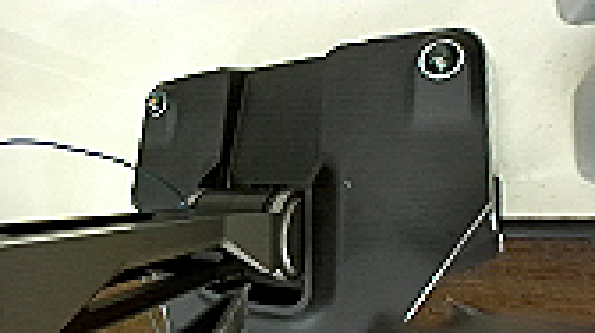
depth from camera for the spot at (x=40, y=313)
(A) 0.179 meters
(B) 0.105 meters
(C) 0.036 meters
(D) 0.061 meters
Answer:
A
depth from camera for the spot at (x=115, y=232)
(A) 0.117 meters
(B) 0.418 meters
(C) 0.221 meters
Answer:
C
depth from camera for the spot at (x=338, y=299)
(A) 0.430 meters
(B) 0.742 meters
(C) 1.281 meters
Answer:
A
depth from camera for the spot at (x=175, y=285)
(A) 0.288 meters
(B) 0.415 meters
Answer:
A
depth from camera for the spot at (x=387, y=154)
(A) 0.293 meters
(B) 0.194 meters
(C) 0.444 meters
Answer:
C
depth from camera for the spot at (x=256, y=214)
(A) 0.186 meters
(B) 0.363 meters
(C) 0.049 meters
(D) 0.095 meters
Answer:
B
